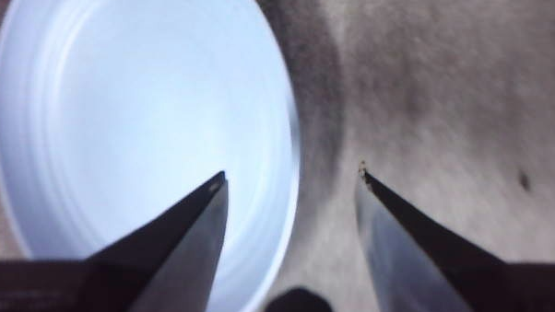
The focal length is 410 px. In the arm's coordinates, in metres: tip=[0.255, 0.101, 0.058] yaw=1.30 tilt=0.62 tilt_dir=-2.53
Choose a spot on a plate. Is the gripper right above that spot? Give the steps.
Plate: pixel (142, 84)
Going straight down, the gripper lands at: (354, 177)
Gap right in the picture: about -0.112 m
Gap up in the picture: about 0.038 m
Picture right, in the arm's axes = (cos(yaw), sin(yaw)) = (cos(1.30), sin(1.30)) = (0.267, 0.964)
Picture up, in the arm's axes = (-sin(yaw), cos(yaw)) = (-0.964, 0.267)
Move = gap right * picture right + gap up * picture up = -0.112 * (0.267, 0.964) + 0.038 * (-0.964, 0.267) = (-0.067, -0.098) m
Goal = tip + move = (0.255, 0.101) + (-0.067, -0.098) = (0.188, 0.003) m
Distance to move = sqrt((-0.067)^2 + (-0.098)^2) = 0.119 m
Lined up (within 0.02 m)? 0.119 >= 0.02, so no
